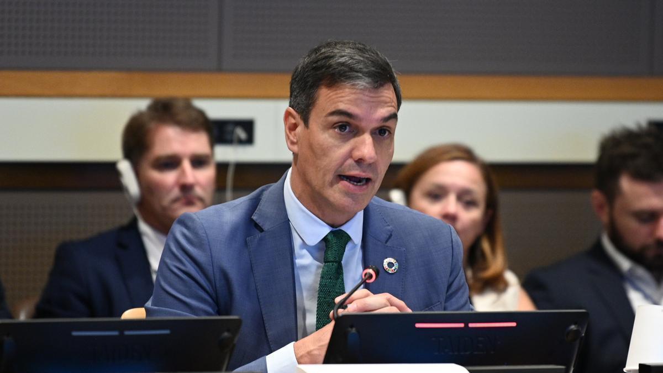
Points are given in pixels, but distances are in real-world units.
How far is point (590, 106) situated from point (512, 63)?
43cm

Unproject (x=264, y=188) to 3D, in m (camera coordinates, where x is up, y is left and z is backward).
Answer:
(-0.01, 0.18, -4.35)

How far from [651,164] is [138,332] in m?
4.40

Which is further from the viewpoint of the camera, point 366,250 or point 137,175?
point 137,175

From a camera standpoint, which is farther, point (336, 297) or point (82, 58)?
point (82, 58)

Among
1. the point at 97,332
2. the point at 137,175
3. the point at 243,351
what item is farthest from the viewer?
the point at 137,175

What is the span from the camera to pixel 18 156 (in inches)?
277

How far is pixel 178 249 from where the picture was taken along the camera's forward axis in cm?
393

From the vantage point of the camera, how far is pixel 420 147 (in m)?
7.43

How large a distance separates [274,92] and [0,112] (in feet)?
3.89

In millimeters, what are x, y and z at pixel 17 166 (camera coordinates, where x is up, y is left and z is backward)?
(87, 1376, -7164)

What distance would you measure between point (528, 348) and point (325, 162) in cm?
95

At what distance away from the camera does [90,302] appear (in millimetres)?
6000

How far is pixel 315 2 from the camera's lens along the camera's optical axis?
723cm

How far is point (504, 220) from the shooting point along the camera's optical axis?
7.84 m

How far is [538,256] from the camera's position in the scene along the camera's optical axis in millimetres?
7953

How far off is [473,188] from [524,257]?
145 centimetres

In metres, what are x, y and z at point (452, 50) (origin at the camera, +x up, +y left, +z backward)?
(0.61, -0.55, -7.37)

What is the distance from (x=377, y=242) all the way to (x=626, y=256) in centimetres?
292

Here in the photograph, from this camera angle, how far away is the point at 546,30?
748 cm

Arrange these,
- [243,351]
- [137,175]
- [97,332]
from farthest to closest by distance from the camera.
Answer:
[137,175] → [243,351] → [97,332]

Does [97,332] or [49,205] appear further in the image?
[49,205]

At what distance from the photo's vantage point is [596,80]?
7.51 m
